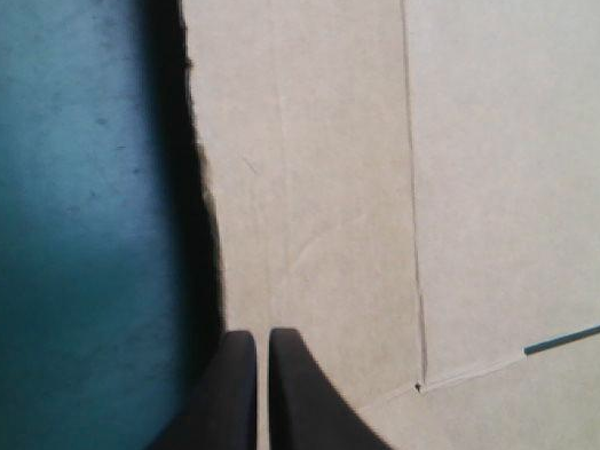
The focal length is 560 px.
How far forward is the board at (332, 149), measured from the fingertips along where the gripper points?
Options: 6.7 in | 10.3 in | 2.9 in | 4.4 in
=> 4.4 in
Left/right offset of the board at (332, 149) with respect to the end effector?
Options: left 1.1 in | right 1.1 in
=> right 1.1 in
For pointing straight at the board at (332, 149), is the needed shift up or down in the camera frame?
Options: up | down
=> up
